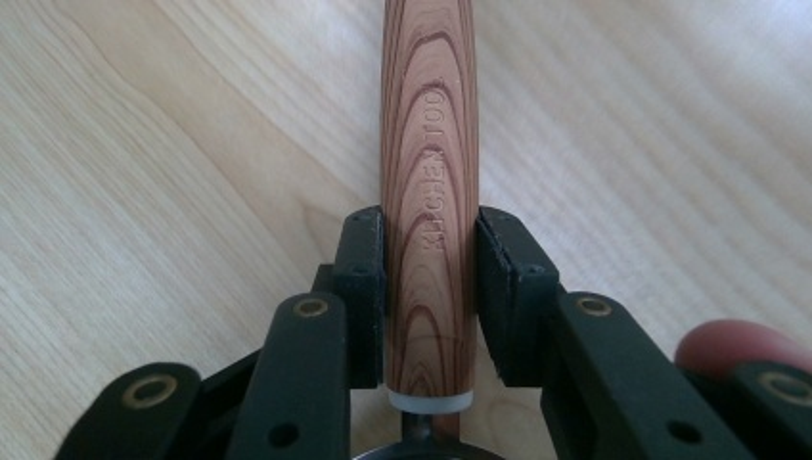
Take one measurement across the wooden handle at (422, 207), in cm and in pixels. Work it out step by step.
Actual size ≈ 2.1 cm
Opposite edges: (383, 207), (477, 207)
Size in the image = 477 - 383 = 94 px
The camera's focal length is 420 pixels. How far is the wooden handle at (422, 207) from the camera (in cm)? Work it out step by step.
Depth = focal length × actual size / size in the image = 420 × 2.1 / 94 = 9.4 cm
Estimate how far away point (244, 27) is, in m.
0.125
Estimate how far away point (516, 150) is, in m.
0.121
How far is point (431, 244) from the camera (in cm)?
8.7
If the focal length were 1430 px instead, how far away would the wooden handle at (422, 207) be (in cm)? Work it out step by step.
Depth = focal length × actual size / size in the image = 1430 × 2.1 / 94 = 31.9 cm
